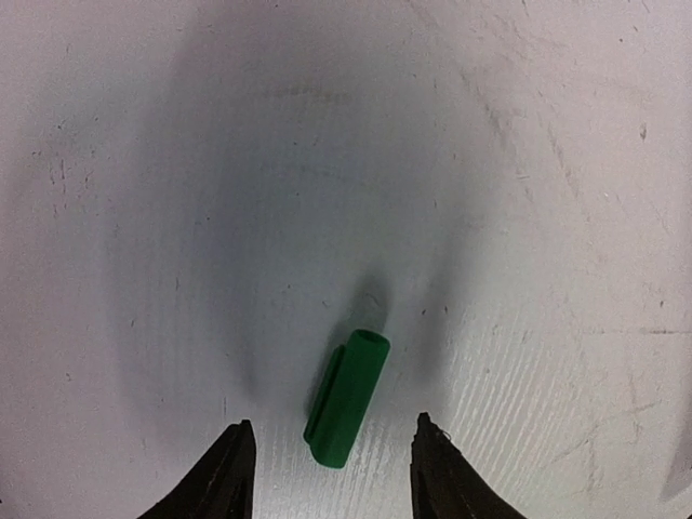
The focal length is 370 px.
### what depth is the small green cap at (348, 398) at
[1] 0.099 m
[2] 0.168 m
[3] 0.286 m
1

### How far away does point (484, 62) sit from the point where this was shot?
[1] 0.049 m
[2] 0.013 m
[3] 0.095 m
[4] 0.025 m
3

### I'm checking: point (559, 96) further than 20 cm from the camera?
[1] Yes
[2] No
2

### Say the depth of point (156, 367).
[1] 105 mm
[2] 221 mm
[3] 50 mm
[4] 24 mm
1

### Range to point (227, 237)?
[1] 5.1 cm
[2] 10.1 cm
2

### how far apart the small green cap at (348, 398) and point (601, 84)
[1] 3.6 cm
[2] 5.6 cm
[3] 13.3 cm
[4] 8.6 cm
3

